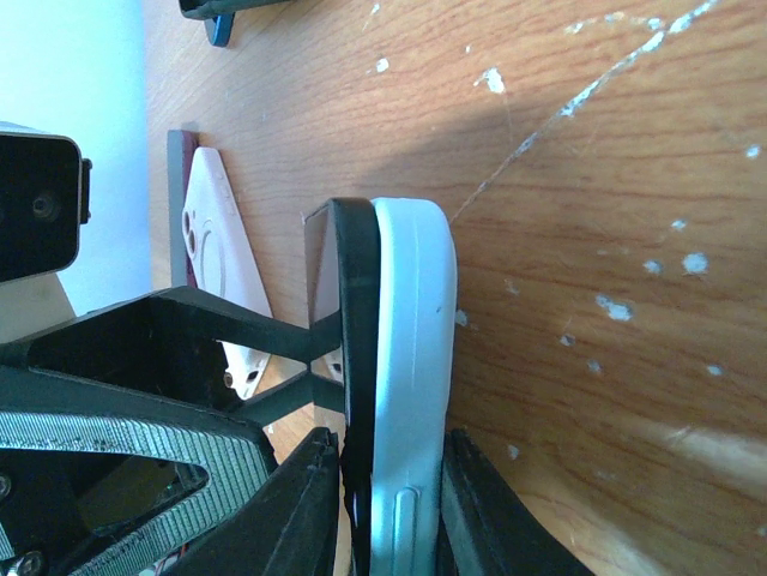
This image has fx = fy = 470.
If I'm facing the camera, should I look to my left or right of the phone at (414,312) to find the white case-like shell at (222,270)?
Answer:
right
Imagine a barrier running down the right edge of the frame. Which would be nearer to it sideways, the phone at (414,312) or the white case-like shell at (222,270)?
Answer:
the phone
